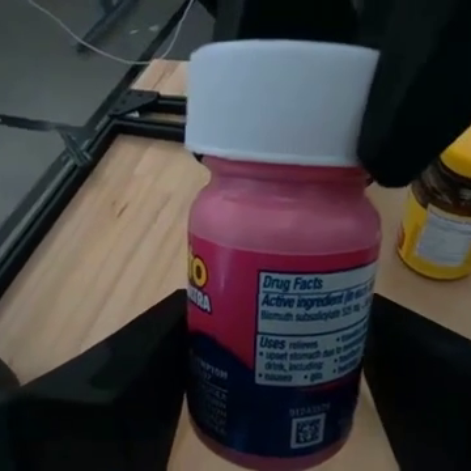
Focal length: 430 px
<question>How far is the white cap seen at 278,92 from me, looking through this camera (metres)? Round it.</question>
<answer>0.06 m from the camera.</answer>
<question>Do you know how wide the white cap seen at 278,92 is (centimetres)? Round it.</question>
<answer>I'd estimate 2 cm.</answer>
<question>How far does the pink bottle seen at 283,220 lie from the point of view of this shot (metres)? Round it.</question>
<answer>0.07 m from the camera.</answer>
